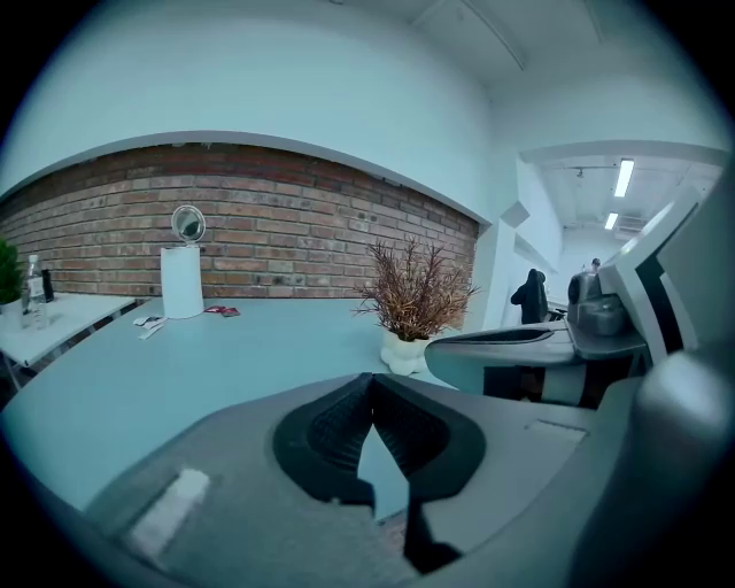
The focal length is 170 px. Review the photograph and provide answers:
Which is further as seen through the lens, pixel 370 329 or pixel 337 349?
pixel 370 329

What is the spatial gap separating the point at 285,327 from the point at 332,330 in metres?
0.14

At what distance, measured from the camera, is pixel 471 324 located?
1.44m

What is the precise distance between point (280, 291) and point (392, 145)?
34.04 inches

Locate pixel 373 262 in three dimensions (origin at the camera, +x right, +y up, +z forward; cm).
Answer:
(2.6, 15.2, 91.3)

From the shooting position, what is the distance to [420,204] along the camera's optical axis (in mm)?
987

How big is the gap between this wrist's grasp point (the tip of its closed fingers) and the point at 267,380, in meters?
0.25

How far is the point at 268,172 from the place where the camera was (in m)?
0.59

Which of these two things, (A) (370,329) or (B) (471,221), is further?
(B) (471,221)

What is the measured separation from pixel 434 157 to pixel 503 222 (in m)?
0.91

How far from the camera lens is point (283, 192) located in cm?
63.9

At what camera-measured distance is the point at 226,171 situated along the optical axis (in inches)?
19.87

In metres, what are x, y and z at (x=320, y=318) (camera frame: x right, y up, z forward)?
(-0.161, -0.094, 0.569)

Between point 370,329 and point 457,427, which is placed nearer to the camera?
point 457,427

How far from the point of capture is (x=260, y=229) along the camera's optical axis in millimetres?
630

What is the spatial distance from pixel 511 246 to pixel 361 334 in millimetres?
1734

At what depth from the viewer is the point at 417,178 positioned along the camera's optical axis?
0.79m

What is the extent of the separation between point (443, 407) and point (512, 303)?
2.75 meters

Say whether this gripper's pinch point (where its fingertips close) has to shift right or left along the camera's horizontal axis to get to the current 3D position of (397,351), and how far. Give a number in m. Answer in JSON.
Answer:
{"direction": "right", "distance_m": 0.047}

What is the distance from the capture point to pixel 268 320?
484mm

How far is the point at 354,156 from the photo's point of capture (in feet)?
2.05

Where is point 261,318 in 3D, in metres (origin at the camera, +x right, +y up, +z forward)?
(-0.338, -0.088, 0.491)

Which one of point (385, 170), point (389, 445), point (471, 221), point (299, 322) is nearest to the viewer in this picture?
point (389, 445)

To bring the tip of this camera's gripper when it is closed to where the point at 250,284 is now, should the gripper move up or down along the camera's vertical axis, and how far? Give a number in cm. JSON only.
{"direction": "up", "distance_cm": 8.2}

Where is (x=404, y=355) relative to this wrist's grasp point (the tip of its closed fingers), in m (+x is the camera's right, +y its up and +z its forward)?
(0.060, -0.069, 0.202)

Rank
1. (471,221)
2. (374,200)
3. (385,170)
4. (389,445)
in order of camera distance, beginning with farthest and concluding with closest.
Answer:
(471,221)
(374,200)
(385,170)
(389,445)

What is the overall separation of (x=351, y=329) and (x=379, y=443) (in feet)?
1.17
